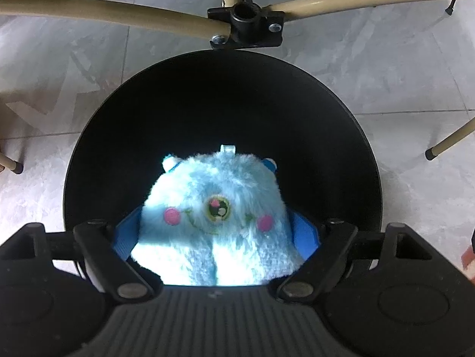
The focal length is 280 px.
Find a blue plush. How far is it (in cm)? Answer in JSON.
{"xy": [215, 226], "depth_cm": 11.9}
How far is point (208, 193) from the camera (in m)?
0.12
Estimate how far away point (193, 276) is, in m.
0.11
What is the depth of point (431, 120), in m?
0.49
